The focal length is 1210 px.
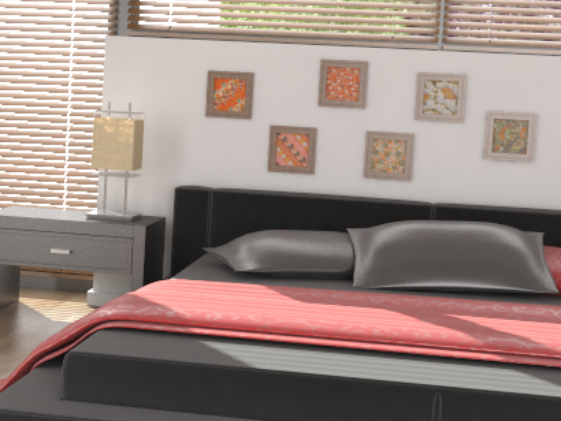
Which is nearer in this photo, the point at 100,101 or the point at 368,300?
the point at 368,300

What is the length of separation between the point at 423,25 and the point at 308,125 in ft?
2.30

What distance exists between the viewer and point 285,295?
12.8 feet

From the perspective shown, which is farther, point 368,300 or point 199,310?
point 368,300

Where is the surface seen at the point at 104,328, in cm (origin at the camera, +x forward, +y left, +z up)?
(334, 49, -33)

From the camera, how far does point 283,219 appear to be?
5062 mm

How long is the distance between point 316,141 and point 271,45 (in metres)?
0.45

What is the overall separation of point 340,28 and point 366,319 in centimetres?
226

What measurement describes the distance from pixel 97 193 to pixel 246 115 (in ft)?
2.47

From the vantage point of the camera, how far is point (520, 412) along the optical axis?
9.55 feet

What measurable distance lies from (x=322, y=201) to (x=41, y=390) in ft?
7.05

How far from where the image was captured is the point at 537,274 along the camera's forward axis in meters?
4.39

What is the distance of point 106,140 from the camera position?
501cm

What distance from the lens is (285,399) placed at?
297 cm

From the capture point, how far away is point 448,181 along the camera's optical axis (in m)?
5.17

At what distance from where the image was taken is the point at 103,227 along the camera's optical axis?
16.0ft

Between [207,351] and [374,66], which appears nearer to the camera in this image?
[207,351]

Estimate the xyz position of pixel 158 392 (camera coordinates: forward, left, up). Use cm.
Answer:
(300, 30, -45)

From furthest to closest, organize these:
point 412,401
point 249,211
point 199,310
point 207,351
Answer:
1. point 249,211
2. point 199,310
3. point 207,351
4. point 412,401

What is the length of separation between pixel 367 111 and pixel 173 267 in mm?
1057

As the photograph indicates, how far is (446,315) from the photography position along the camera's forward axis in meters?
3.63

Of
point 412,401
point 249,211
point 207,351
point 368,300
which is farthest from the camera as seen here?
point 249,211

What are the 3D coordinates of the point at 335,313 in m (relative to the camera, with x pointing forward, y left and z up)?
(3.53, -0.16, -0.30)
